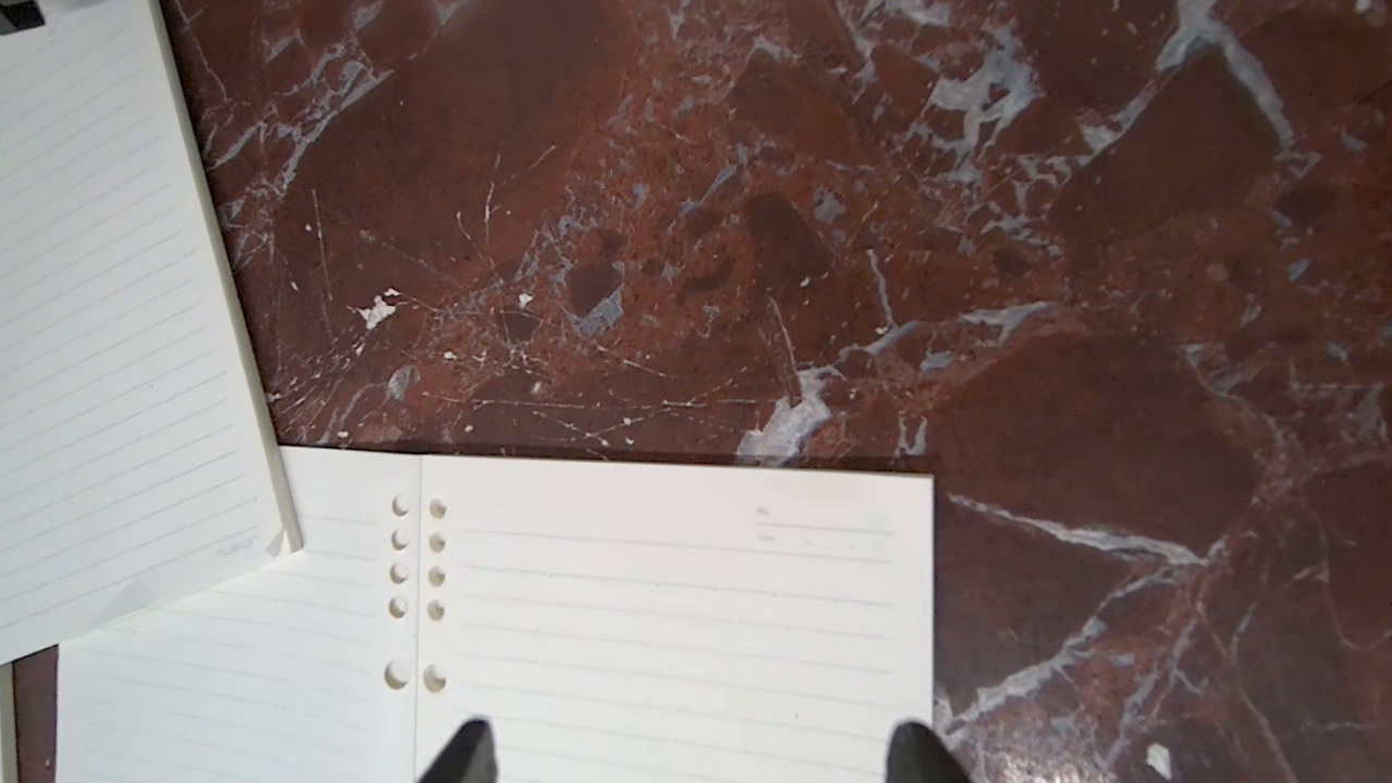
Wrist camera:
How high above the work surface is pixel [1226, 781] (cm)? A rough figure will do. 0 centimetres.
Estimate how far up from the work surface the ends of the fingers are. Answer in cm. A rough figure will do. 11 centimetres.
